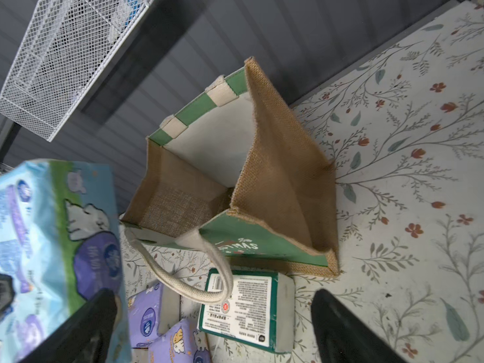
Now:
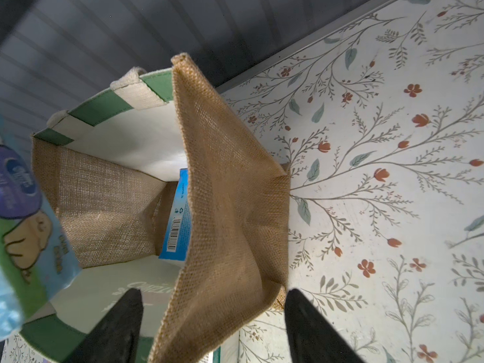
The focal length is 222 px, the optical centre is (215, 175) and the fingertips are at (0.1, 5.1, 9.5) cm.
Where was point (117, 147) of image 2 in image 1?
[199, 149]
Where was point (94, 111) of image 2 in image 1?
[190, 113]
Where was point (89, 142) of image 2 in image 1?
[182, 141]
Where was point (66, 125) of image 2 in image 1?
[170, 126]
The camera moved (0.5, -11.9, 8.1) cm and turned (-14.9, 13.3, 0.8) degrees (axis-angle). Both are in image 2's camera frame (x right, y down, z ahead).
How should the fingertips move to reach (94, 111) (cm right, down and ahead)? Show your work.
Match in image 1: (190, 113)
Lens distortion: small
Corrected for the turn = (190, 113) rotated by (14.9, -13.3, -0.8) degrees = (127, 39)
Parallax in y = 39 - 111 = -72 px
Pixels from centre = 39 - 175 = -136 px
Depth = (focal length * move down - pixels from centre * move ahead) / parallax = (222 * (-11.9) - (-136) * 8.1) / (-72) = (-2641.8 - (-1101.6)) / (-72) = -1540.2 / (-72) = 21.4 cm
Right of the camera ≈ -11.7 cm
Down from the camera ≈ -5.7 cm
Offset = (right, down, depth) - fingertips = (-11.7, -5.7, 21.4) - (0.1, 5.1, 9.5) = (-11.8, -10.8, 11.9) cm
Would closing now pinch that exact spot? no
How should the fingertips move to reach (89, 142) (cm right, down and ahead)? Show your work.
Match in image 1: (182, 141)
Lens distortion: small
Corrected for the turn = (182, 141) rotated by (14.9, -13.3, -0.8) degrees = (120, 74)
Parallax in y = 74 - 142 = -68 px
Pixels from centre = 74 - 175 = -101 px
Depth = (focal length * move down - pixels from centre * move ahead) / parallax = (222 * (-11.9) - (-101) * 8.1) / (-68) = (-2641.8 - (-818.1)) / (-68) = -1823.7 / (-68) = 26.8 cm
Right of the camera ≈ -15.2 cm
Down from the camera ≈ -3.7 cm
Offset = (right, down, depth) - fingertips = (-15.2, -3.7, 26.8) - (0.1, 5.1, 9.5) = (-15.3, -8.8, 17.3) cm
Would closing now pinch that exact spot? no
